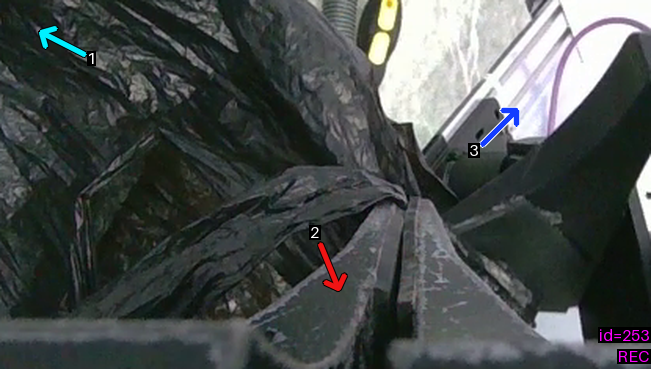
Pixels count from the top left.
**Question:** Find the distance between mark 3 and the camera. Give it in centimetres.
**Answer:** Roughly 67.2 cm from the viewpoint.

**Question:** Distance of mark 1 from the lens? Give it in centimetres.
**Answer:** Around 28.6 cm.

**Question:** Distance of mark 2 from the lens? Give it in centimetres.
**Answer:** Roughly 9.4 cm.

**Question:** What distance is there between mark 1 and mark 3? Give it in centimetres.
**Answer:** 49.4 cm or so.

